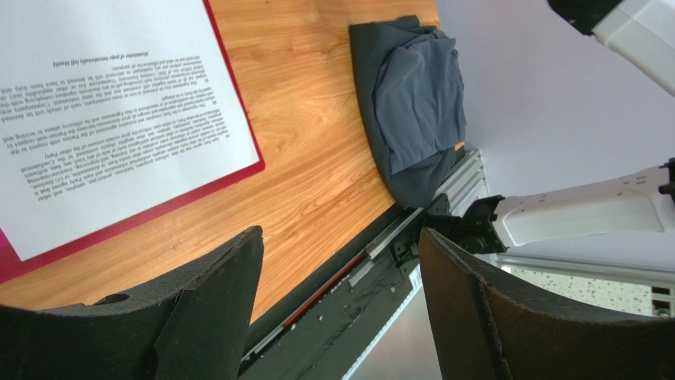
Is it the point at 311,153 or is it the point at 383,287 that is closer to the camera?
the point at 311,153

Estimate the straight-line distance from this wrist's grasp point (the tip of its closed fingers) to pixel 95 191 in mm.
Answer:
227

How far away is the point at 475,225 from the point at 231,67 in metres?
0.393

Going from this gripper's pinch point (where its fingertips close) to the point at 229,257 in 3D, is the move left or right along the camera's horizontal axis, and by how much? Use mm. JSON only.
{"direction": "left", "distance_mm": 34}

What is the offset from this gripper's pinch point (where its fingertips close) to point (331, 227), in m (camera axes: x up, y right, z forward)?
(-0.026, -0.014, 0.310)

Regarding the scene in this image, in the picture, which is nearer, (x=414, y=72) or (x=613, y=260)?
(x=414, y=72)

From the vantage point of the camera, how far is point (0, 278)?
22.9 centimetres

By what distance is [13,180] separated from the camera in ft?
0.765

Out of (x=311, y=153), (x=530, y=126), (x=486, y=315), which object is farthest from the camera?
(x=530, y=126)

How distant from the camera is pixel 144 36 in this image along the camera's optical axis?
0.960 ft

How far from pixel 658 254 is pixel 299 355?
0.777 m

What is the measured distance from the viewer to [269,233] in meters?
0.388

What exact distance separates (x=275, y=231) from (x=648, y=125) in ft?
2.260

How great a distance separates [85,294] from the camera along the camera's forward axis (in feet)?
0.861

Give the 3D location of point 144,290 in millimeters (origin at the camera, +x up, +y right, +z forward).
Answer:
(-23, -47, 80)

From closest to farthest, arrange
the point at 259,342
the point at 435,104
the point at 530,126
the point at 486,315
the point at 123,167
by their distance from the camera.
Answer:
1. the point at 486,315
2. the point at 123,167
3. the point at 259,342
4. the point at 435,104
5. the point at 530,126

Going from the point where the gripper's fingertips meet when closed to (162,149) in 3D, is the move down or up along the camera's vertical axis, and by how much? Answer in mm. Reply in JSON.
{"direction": "up", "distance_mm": 58}

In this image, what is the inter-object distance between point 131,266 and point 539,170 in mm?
788

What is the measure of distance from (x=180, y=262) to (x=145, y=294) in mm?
265

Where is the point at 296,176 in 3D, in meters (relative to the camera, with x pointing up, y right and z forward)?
(0.020, -0.055, 0.417)

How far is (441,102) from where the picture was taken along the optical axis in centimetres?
58.7

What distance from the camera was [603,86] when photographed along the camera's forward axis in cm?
62.2

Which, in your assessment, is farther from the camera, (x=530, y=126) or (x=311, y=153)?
(x=530, y=126)

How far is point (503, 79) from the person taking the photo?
713 mm

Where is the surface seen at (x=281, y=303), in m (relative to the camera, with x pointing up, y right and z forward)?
(-0.129, -0.071, 0.401)

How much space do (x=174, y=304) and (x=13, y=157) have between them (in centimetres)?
25.5

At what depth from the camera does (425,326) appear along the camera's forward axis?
2.053 ft
